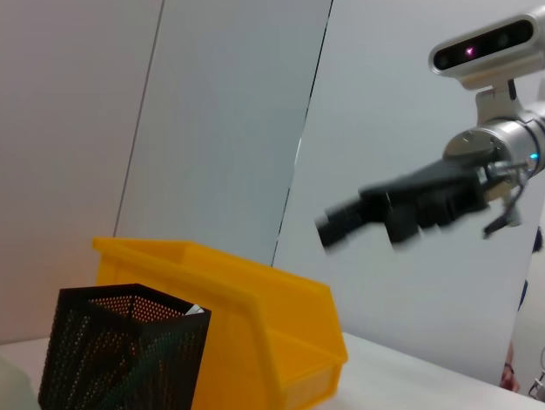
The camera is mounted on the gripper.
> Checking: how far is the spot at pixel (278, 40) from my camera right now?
0.812 m
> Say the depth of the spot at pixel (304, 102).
0.928 m
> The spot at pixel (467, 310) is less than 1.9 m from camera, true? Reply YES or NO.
YES
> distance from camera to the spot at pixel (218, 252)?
0.580 m
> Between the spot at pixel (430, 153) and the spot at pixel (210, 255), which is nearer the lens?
the spot at pixel (210, 255)
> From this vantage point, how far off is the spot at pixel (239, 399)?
0.408 m
